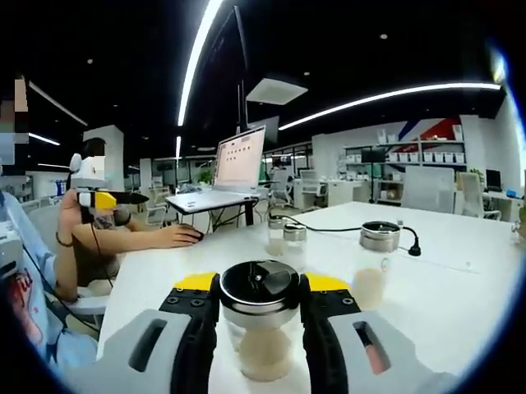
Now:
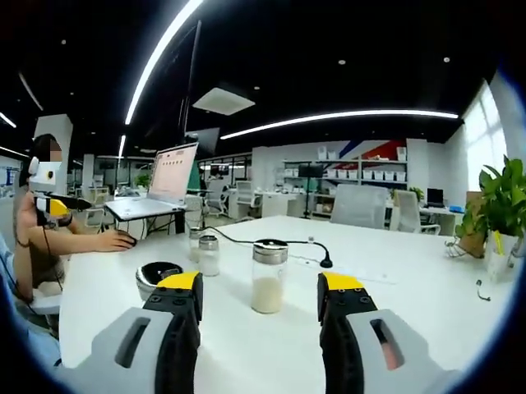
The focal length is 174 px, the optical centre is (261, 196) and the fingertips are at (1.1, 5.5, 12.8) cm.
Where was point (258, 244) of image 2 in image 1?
[365, 227]
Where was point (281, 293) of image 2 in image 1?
[384, 286]
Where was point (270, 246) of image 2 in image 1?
[380, 230]
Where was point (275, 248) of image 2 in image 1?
[387, 232]
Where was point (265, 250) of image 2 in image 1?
[377, 234]
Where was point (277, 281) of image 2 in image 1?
[380, 271]
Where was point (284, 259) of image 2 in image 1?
[396, 245]
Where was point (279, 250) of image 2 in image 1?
[392, 234]
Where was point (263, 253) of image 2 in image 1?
[374, 237]
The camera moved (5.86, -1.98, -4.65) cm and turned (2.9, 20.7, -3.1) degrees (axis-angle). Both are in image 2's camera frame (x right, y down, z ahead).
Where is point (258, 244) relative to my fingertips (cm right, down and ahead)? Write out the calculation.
Match in image 1: (365, 227)
Lens distortion: too large to triangulate
Depth: about 25.9 cm
Right of the camera: about -0.4 cm
Down from the camera: about 7.3 cm
From the fingertips = (right, down, depth) - fingertips = (-0.4, 7.3, 25.9) - (1.1, 5.5, 12.8) = (-1.5, 1.8, 13.1) cm
Between the fingers? no
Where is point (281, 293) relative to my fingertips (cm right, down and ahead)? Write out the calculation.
Match in image 1: (384, 286)
Lens distortion: too large to triangulate
Depth: about 25.6 cm
Right of the camera: about 3.4 cm
Down from the camera: about 16.2 cm
From the fingertips = (right, down, depth) - fingertips = (3.4, 16.2, 25.6) - (1.1, 5.5, 12.8) = (2.3, 10.7, 12.8) cm
Between the fingers? no
